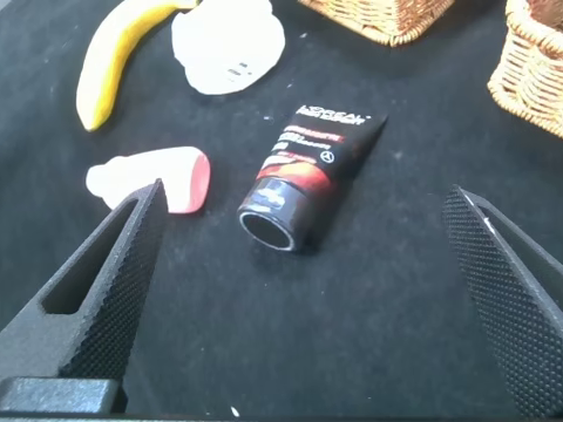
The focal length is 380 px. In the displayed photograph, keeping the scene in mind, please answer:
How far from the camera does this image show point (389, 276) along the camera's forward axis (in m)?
0.246

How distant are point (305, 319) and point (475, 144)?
166 millimetres

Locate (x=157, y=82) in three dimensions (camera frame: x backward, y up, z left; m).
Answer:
(-0.395, 0.134, 0.129)

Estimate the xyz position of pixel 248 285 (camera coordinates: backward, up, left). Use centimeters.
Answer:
(-27.4, -5.4, 2.4)

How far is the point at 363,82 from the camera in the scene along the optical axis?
0.313 meters

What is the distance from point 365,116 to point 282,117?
7.1 centimetres

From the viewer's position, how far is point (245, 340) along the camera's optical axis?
25.9 cm

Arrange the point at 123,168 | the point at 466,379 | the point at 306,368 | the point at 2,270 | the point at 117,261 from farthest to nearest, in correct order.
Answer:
the point at 2,270
the point at 123,168
the point at 306,368
the point at 466,379
the point at 117,261

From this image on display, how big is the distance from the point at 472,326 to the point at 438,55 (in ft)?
0.672

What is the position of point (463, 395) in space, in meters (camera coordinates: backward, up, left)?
(-0.208, -0.101, -0.100)

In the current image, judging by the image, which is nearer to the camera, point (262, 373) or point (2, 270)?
point (262, 373)

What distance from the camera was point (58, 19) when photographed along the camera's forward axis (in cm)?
51.0

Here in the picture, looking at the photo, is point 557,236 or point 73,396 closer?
point 73,396

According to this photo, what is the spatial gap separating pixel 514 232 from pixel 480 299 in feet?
0.067

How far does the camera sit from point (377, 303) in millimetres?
242

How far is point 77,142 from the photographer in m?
0.395

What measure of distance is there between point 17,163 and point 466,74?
1.480ft

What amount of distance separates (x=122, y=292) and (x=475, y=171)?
0.238 m

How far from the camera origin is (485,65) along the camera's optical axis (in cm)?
28.3

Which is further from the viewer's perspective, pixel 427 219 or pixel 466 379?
pixel 427 219

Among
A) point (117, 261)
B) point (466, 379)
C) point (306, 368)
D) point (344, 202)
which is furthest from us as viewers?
point (344, 202)

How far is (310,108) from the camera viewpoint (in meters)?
0.311

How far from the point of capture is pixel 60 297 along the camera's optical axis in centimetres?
8.3
